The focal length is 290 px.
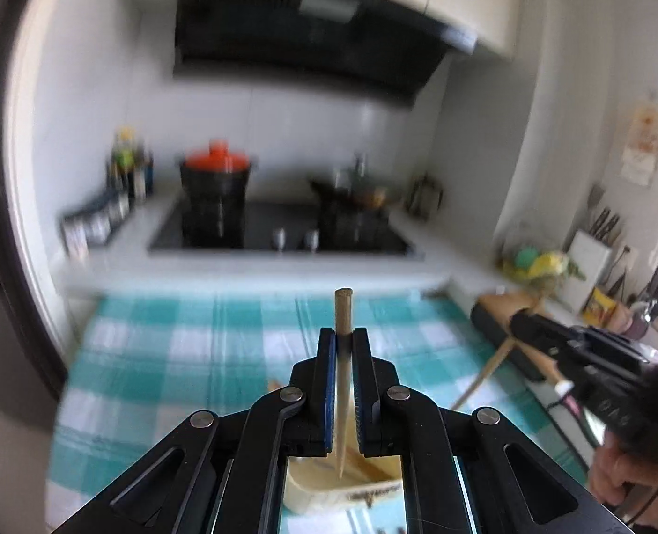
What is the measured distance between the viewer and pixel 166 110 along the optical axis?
2.670ft

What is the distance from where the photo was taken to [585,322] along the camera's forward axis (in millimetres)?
662

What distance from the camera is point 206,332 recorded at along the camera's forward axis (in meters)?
0.51

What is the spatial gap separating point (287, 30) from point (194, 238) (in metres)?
0.68

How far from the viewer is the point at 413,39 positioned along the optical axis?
0.68m

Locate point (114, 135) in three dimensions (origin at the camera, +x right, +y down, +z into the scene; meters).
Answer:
(-0.735, -0.438, 0.705)

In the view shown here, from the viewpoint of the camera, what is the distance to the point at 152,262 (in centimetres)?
56.8

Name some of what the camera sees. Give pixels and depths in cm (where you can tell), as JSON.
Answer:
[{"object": "red-lidded pot", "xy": [217, 173], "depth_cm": 68.8}, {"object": "cream utensil holder", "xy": [343, 487]}, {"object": "teal checked tablecloth", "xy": [179, 351], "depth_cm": 45.2}, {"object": "stove", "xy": [277, 234], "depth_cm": 72.4}, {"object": "wooden chopstick", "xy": [343, 314]}]

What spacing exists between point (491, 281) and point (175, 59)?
1231mm

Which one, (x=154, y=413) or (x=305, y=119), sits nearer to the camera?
(x=154, y=413)

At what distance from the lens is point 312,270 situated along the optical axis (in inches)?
26.47

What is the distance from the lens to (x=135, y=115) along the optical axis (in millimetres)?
775

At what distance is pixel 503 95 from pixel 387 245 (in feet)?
2.28

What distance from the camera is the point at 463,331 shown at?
2.121 feet

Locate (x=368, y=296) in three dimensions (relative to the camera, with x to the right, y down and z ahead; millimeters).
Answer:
(97, 72, 709)

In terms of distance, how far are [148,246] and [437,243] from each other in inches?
35.81

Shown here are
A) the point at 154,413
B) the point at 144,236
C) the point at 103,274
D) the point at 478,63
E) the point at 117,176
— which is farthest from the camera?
the point at 478,63

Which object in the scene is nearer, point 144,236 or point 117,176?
point 144,236
